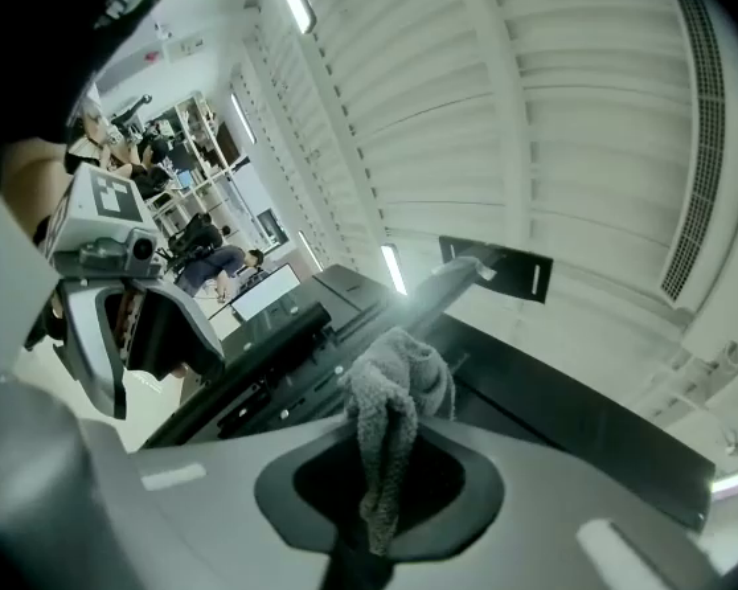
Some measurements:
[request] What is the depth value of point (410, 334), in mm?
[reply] 255 millimetres
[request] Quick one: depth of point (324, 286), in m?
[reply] 0.681 metres
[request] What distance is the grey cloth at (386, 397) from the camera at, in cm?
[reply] 7.6 centimetres
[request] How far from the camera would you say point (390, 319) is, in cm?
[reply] 28.8 centimetres
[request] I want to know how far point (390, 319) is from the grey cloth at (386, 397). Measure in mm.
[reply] 213 millimetres
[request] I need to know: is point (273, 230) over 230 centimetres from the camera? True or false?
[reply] true
